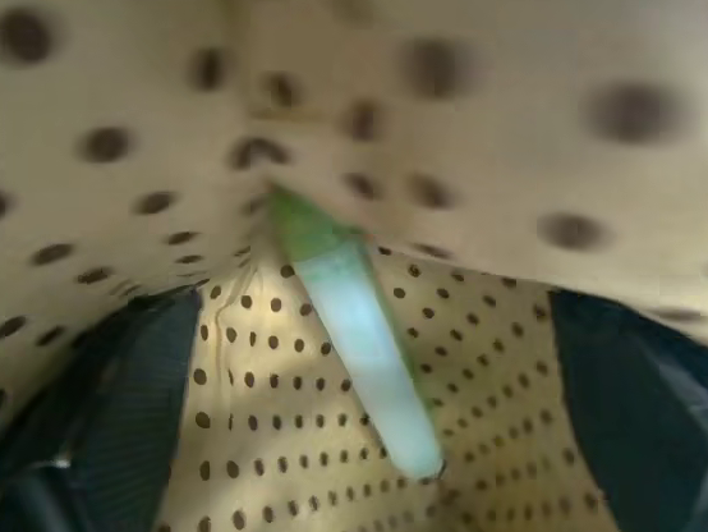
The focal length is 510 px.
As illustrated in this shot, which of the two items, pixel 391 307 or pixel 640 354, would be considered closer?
pixel 640 354

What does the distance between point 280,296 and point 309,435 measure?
3.9 cm

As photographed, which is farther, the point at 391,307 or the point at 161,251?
the point at 391,307

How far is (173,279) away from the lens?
8.6cm

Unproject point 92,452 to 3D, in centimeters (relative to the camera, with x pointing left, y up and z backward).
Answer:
(3.2, -2.3, -6.1)

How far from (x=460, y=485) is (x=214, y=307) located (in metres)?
0.088

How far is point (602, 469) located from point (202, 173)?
3.04 inches

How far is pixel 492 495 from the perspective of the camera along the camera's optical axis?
143mm

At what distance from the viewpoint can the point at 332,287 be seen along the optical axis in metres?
0.119

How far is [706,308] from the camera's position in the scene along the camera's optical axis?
0.202 feet

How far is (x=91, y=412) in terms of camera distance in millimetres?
62

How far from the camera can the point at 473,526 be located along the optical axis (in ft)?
0.489

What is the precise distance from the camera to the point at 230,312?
141 millimetres

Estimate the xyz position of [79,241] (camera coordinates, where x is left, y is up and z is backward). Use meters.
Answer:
(0.033, 0.003, -0.060)

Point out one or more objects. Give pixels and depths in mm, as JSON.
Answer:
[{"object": "green marker", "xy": [358, 333], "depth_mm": 125}]

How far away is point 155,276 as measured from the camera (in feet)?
0.262

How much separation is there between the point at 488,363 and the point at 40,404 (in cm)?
10.3
